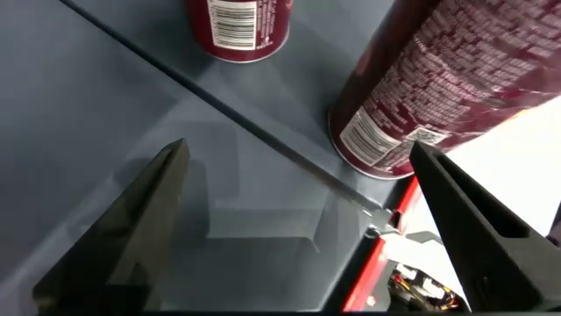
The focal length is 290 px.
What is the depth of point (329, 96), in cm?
19.2
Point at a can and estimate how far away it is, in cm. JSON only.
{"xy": [238, 26], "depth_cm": 16.8}
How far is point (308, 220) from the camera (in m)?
0.164
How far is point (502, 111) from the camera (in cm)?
10.4
